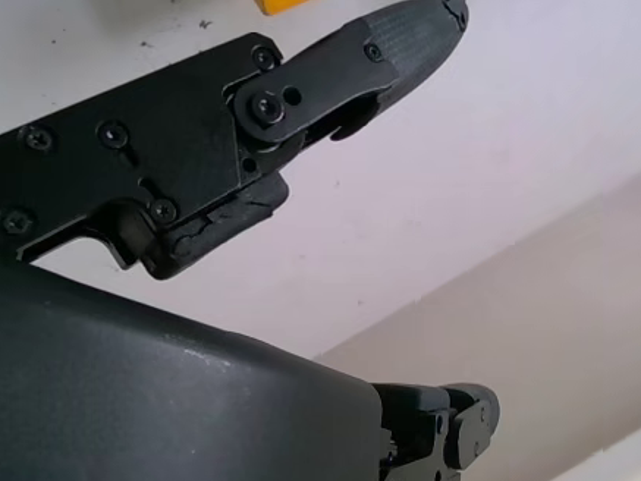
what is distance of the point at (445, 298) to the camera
It's 72.4 cm away.
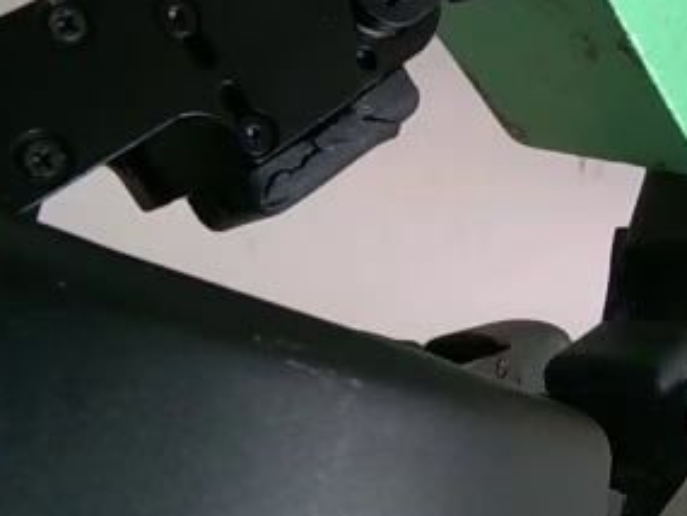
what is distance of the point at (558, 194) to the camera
It's 32.4 cm away.
